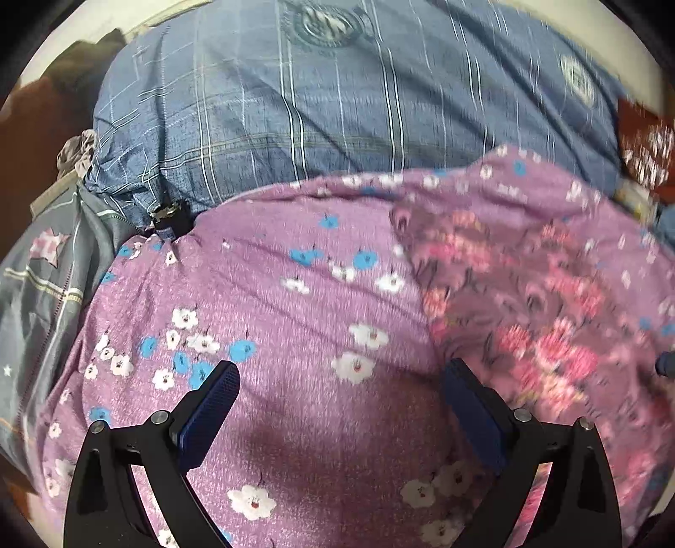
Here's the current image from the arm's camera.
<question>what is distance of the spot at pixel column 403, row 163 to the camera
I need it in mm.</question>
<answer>357 mm.</answer>
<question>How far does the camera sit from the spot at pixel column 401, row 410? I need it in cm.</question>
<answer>14.6 cm.</answer>
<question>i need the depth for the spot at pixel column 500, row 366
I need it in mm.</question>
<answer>126 mm.</answer>
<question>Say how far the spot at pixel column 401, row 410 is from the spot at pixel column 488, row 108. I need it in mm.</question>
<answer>454 mm.</answer>
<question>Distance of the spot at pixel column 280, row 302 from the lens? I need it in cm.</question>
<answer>21.8 cm.</answer>
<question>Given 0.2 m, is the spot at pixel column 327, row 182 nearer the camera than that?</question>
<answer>No.</answer>
